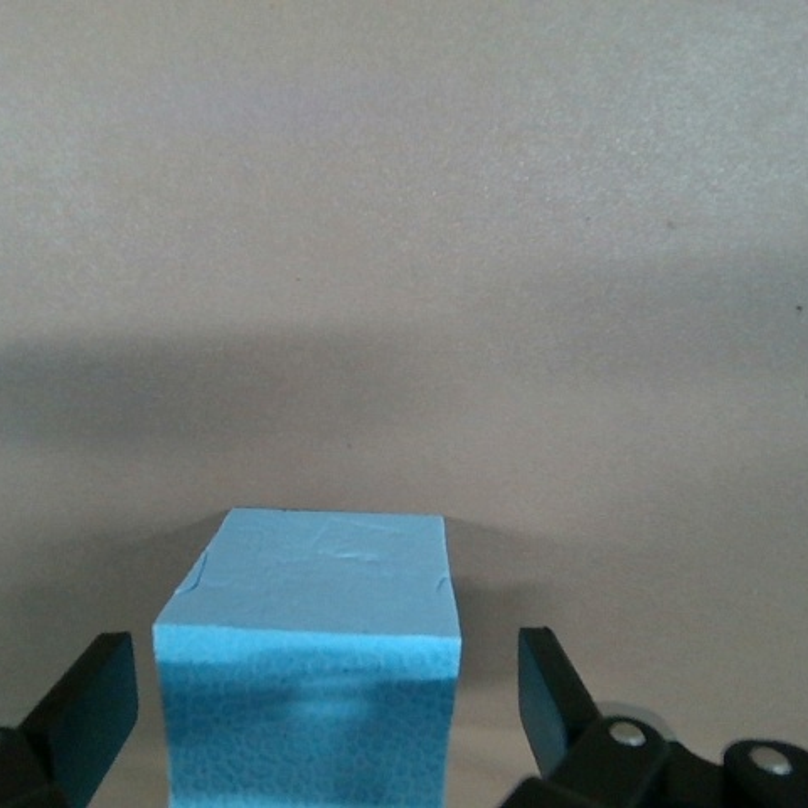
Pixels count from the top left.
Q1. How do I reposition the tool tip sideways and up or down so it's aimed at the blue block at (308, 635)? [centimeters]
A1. In the wrist camera view, aligning the jaws with the blue block at (308, 635) takes a move of 0.1 cm to the left and 2.1 cm up.

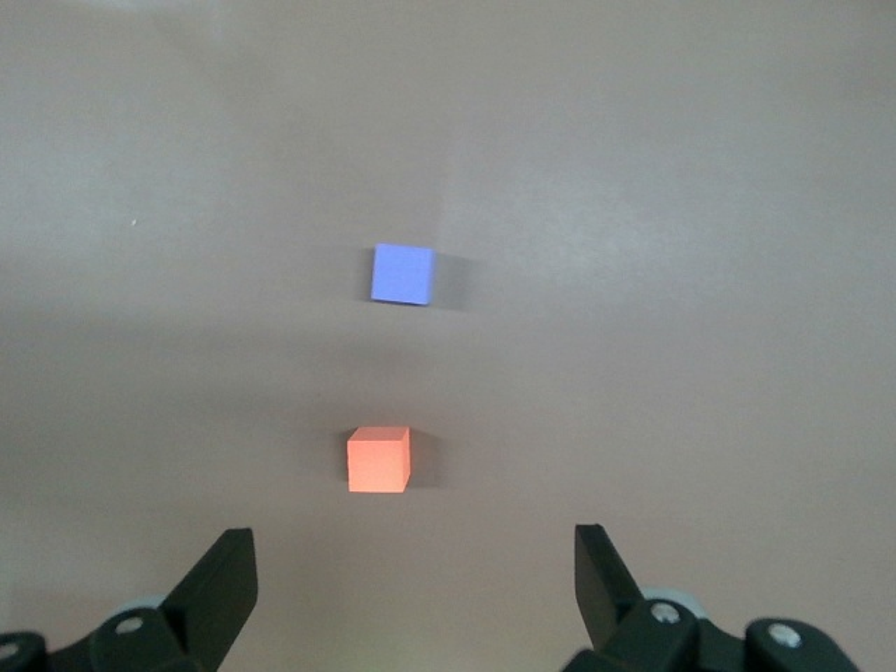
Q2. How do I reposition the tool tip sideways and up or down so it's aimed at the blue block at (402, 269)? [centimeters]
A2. In the wrist camera view, aligning the jaws with the blue block at (402, 269) takes a move of 3.7 cm to the left and 8.4 cm up.

